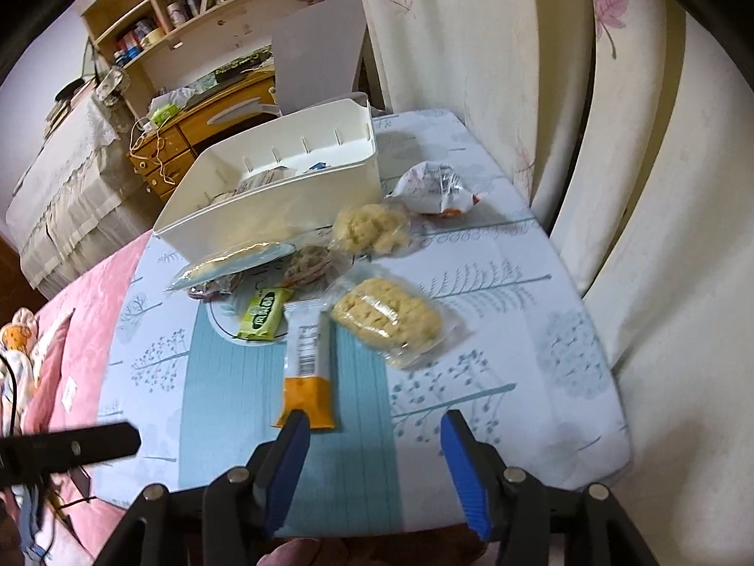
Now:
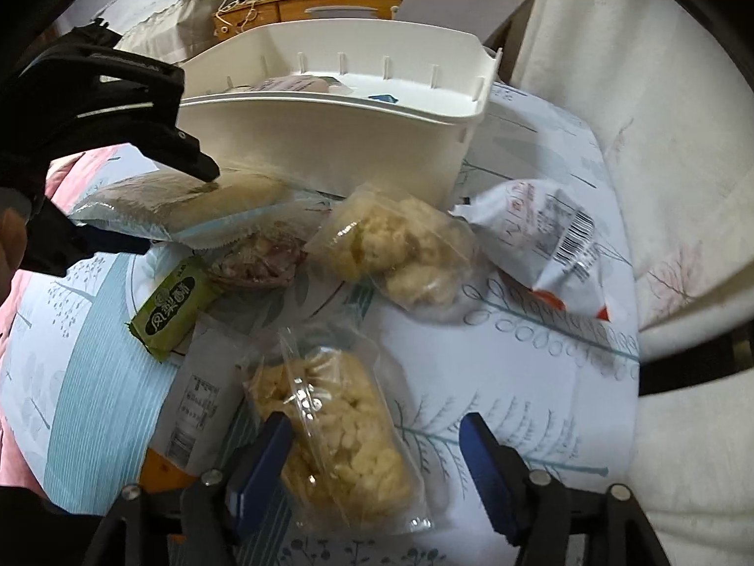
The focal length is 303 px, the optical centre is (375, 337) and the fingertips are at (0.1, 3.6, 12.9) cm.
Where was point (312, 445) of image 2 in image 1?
[379, 313]
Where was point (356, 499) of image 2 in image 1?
[411, 323]
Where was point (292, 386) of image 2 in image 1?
[356, 299]
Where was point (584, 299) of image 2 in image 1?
[464, 200]
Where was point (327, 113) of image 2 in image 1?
[294, 187]
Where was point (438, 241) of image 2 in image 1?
[388, 215]
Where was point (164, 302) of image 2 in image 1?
[259, 311]
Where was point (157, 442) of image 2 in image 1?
[290, 372]
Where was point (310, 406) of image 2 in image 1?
[370, 299]
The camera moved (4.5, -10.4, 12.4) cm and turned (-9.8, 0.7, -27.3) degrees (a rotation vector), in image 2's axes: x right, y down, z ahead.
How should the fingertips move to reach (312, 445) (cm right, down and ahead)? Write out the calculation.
Match in image 1: (379, 313)
Lens distortion: small
Without the rotation = (379, 313) rotated by (9.8, -0.7, 27.3) degrees = (399, 265)
Parallax in y = 265 - 445 = -180 px
Pixels from centre = 265 - 337 = -72 px
Depth = (focal length * move down - pixels from centre * move ahead) / parallax = (303 * (-10.4) - (-72) * 12.4) / (-180) = (-3151.2 - (-892.8)) / (-180) = -2258.4 / (-180) = 12.5 cm
Right of the camera ~ -2.8 cm
Down from the camera ~ 4.8 cm
From the fingertips = (right, down, depth) - fingertips = (-2.8, 4.8, 12.5) - (0.1, 3.6, 12.9) = (-2.9, 1.2, -0.4) cm
Between the fingers? maybe
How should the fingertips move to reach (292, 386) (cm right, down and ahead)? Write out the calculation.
Match in image 1: (356, 299)
Lens distortion: small
Without the rotation = (356, 299) rotated by (9.8, -0.7, 27.3) degrees = (384, 241)
Parallax in y = 241 - 386 = -145 px
Pixels from centre = 241 - 337 = -96 px
Depth = (focal length * move down - pixels from centre * move ahead) / parallax = (303 * (-10.4) - (-96) * 12.4) / (-145) = (-3151.2 - (-1190.4)) / (-145) = -1960.8 / (-145) = 13.5 cm
Right of the camera = (x - centre x) * depth / focal length = (292 - 375) * 13.5 / 303 = -3.7 cm
Down from the camera = (y - centre y) * depth / focal length = (386 - 337) * 13.5 / 303 = 2.2 cm
From the fingertips = (right, down, depth) - fingertips = (-3.7, 2.2, 13.5) - (0.1, 3.6, 12.9) = (-3.8, -1.4, 0.6) cm
Between the fingers? maybe
